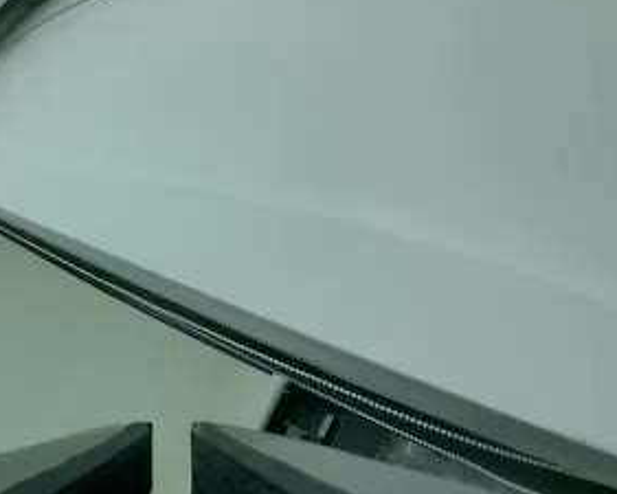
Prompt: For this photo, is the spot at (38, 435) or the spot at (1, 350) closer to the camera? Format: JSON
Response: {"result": "spot at (38, 435)"}

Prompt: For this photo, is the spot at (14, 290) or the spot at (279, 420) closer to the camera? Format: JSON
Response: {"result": "spot at (279, 420)"}

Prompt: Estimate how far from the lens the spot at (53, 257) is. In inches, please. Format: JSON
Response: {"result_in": 22.2}

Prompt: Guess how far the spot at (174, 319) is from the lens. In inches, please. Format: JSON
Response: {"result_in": 19.5}

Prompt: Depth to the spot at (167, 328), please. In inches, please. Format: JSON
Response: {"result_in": 19.7}

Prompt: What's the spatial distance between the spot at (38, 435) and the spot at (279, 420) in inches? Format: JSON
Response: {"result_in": 17.3}

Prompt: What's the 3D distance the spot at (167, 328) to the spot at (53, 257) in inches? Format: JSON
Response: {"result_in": 13.2}

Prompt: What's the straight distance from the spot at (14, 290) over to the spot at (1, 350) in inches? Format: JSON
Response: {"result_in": 5.7}

